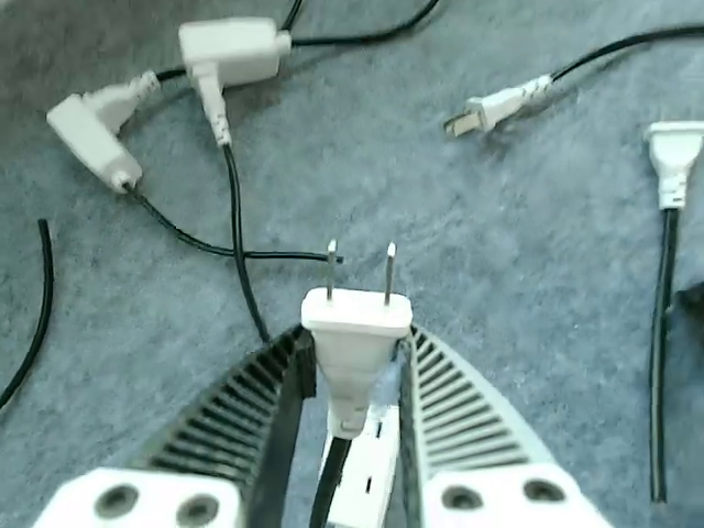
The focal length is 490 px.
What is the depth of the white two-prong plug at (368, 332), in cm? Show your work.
Actual size ≈ 2.5 cm
Endpoints: (315, 346), (410, 323)
Size in pixels = √((410 − 315)² + (346 − 323)²) = 98 px
Depth = focal length × actual size / size in pixels = 490 × 2.5 / 98 = 12.5 cm
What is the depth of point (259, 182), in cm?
27.1
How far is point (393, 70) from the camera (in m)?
0.275
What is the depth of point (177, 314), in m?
0.257
